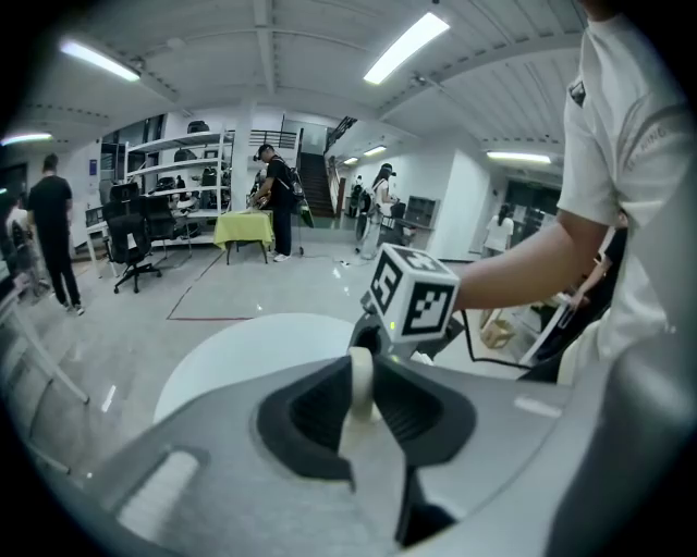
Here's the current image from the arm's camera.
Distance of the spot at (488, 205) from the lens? approx. 3.44m
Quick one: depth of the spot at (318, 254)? approx. 2.75m
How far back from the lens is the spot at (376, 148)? approx. 4.04m
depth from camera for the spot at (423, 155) approx. 3.24m
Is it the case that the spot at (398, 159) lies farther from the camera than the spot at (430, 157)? yes
